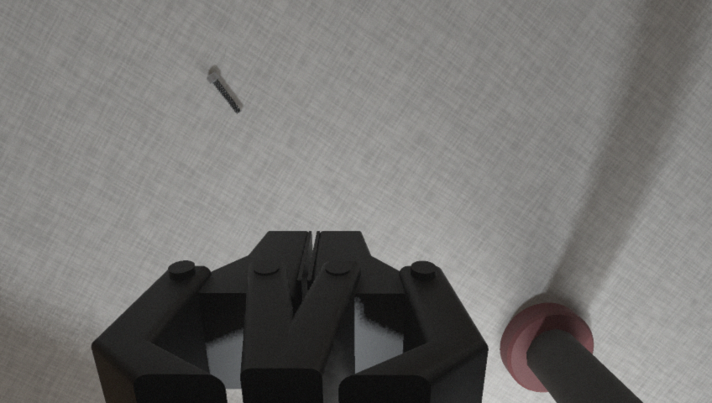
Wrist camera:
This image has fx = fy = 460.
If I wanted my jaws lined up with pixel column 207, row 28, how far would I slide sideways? I'd say 11.2 centimetres left.
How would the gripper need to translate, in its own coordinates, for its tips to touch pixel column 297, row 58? To get to pixel column 297, row 58: 4.1 centimetres left, 2.1 centimetres up and 30.8 centimetres forward.
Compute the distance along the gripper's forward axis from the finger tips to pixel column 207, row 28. Approximately 30.4 centimetres.
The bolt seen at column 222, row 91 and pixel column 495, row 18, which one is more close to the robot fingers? It's the bolt seen at column 222, row 91.
